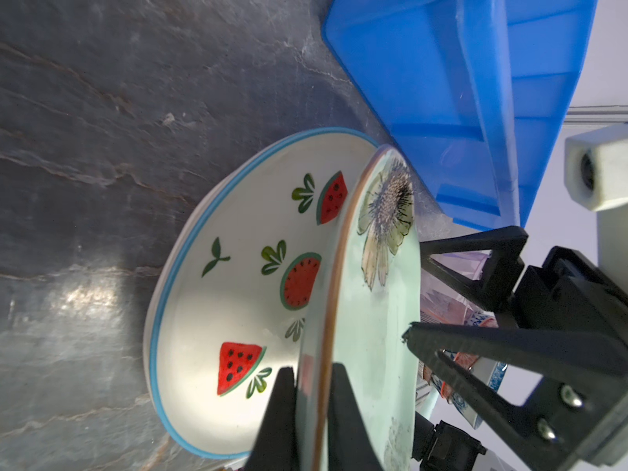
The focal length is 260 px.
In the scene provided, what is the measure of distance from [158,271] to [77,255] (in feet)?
0.109

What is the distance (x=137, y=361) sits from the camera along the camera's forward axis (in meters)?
0.137

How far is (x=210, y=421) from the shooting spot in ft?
0.507

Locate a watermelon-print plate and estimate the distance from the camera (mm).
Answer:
(251,265), 146 mm

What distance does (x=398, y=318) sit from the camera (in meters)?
0.195

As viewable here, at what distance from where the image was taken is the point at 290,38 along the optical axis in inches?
5.94

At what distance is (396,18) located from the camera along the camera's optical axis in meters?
0.131

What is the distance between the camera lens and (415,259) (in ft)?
0.696

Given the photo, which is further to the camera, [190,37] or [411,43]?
[411,43]

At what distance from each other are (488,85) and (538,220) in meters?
0.733

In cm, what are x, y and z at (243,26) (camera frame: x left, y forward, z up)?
(3.6, 13.0, 9.8)

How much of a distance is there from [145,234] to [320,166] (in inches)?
3.89

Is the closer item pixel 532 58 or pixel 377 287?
pixel 377 287

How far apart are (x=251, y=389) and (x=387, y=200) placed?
0.143 m

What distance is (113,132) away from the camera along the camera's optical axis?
10.5 cm

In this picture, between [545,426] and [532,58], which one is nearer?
[545,426]

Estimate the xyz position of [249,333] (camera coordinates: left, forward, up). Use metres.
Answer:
(0.039, 0.160, -0.055)

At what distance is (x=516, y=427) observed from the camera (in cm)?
13.0
